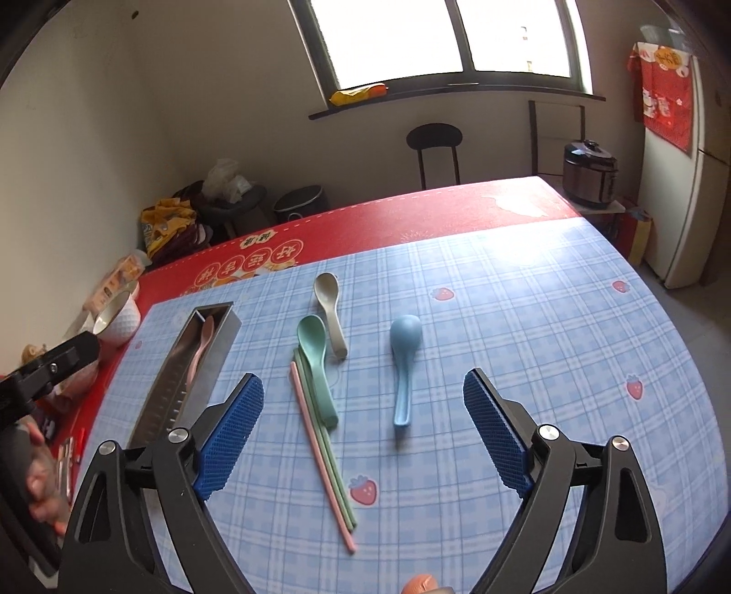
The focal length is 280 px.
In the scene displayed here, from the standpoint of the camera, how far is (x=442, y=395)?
0.257 metres

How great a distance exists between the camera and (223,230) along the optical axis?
1131mm

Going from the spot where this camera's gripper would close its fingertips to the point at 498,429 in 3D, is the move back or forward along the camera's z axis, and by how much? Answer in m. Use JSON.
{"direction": "back", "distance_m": 0.051}

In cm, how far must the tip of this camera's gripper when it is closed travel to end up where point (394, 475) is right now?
14.4

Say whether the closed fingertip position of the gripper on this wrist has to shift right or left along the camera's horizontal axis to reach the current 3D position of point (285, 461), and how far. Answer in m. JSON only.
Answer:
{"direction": "left", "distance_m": 0.076}

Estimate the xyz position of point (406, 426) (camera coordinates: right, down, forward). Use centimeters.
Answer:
(4.1, 10.9, 23.2)

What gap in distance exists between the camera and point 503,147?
1.082m

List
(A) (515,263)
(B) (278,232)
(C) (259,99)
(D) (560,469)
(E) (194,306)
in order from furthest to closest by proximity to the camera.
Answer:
1. (C) (259,99)
2. (B) (278,232)
3. (E) (194,306)
4. (A) (515,263)
5. (D) (560,469)

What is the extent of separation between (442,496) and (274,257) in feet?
1.657

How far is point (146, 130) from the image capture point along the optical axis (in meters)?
0.888

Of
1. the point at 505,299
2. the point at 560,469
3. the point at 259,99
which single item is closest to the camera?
the point at 560,469

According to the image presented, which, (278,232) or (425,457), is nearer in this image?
(425,457)

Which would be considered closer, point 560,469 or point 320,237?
point 560,469

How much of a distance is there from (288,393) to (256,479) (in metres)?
0.108

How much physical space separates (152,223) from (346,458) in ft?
3.971

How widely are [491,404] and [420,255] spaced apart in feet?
1.182

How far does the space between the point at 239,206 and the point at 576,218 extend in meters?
1.164

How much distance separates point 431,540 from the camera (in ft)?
0.527

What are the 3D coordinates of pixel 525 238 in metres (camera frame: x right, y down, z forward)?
(0.264, -0.103, 0.388)

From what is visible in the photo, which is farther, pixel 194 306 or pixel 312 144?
pixel 312 144

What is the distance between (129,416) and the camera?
1.082 ft

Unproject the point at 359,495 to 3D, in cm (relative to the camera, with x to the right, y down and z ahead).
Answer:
(-0.1, 16.8, 20.6)

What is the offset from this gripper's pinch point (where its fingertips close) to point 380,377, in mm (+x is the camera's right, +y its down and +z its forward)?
(20, 42, 162)

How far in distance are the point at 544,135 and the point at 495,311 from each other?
1.325 metres

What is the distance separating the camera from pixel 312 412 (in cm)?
27.5

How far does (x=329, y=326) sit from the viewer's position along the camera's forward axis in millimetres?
339

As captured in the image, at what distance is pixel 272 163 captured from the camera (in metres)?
1.185
